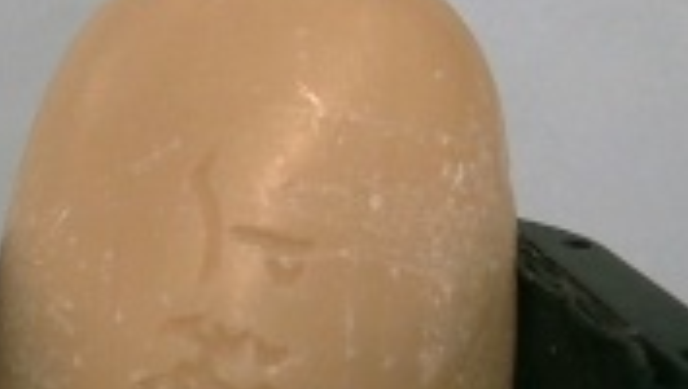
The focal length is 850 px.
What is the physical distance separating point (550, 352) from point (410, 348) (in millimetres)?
18

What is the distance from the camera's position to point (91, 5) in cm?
16.4

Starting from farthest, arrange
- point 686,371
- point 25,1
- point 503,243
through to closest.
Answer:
point 25,1 → point 503,243 → point 686,371

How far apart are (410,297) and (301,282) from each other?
1.1cm

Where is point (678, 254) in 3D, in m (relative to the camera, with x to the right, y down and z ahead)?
(0.058, 0.012, 0.164)

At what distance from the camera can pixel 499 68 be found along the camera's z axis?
0.557 ft

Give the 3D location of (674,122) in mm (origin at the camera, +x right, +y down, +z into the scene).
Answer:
(59, -12, 171)

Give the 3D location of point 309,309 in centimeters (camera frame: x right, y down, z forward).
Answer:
(-0.3, 1.1, 8.1)

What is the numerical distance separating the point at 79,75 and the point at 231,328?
0.121 feet

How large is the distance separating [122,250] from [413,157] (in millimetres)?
31

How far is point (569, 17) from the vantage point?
0.175 metres

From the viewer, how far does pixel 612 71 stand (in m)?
0.172

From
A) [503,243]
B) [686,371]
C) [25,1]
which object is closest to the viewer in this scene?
[686,371]

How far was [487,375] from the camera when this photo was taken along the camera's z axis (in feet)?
0.301

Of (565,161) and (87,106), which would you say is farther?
(565,161)

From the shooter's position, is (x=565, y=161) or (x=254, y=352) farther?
(x=565, y=161)

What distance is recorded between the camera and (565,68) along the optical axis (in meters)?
0.171

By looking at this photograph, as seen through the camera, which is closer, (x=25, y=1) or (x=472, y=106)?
(x=472, y=106)

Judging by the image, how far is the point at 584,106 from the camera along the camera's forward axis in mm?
170

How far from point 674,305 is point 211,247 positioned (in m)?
0.046

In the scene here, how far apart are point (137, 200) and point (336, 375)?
1.04 inches

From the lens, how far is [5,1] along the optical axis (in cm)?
16.2

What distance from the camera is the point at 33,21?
0.530 ft
